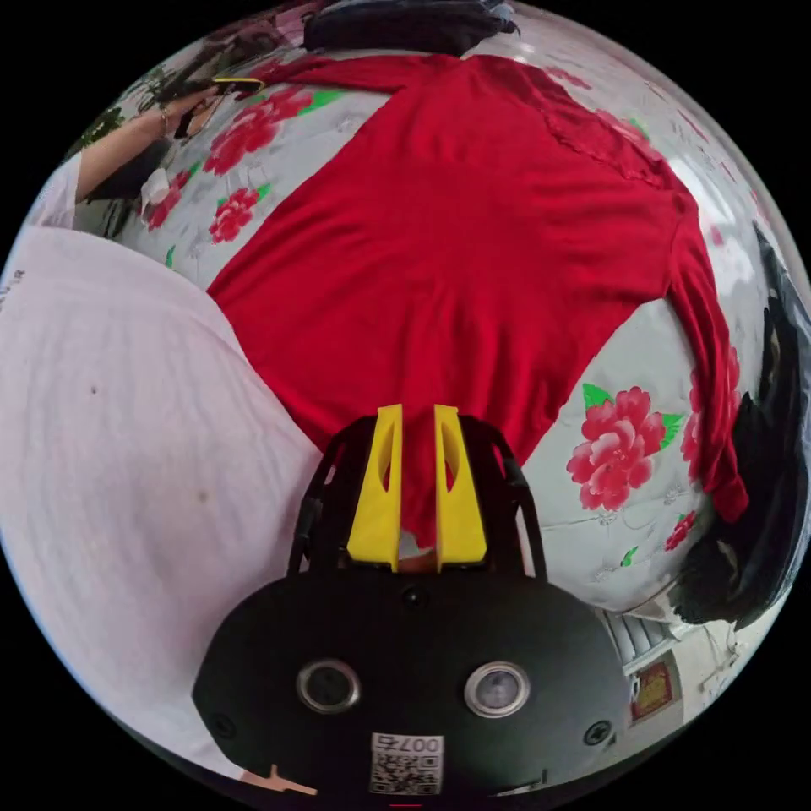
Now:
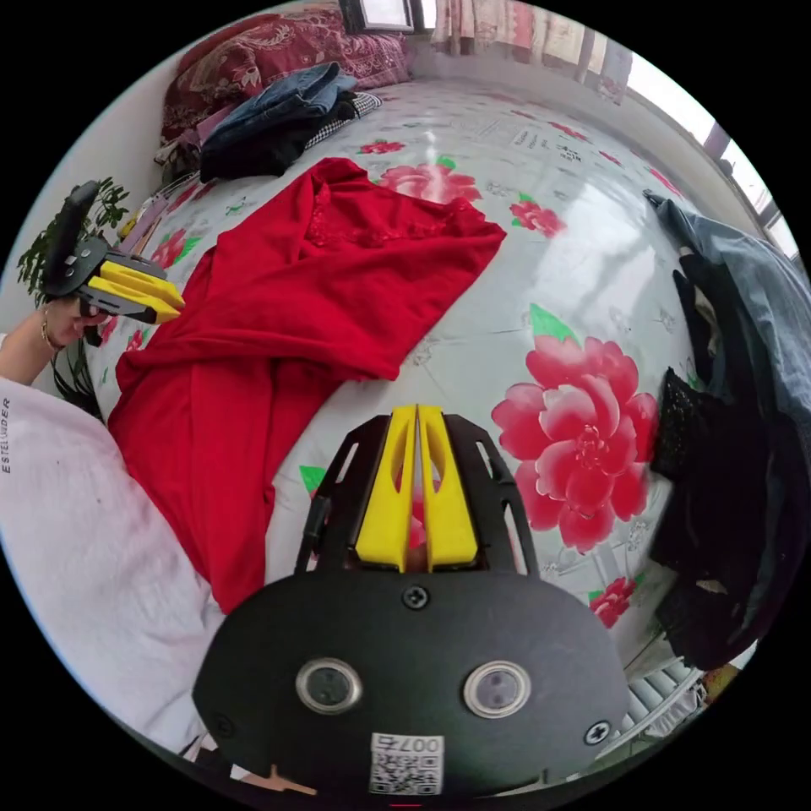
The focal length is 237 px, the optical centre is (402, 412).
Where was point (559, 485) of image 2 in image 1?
[699, 433]
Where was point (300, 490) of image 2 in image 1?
[579, 405]
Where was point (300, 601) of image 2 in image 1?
on the gripper
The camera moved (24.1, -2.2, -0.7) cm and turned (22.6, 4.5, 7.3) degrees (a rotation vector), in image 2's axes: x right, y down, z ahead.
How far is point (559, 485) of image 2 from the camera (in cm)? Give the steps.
Same point in image 1: (699, 433)
Lens distortion: too large to triangulate
Depth ≈ 17.8 cm
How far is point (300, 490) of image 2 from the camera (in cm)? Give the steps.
Same point in image 1: (579, 405)
Lens distortion: too large to triangulate
Depth ≈ 19.4 cm
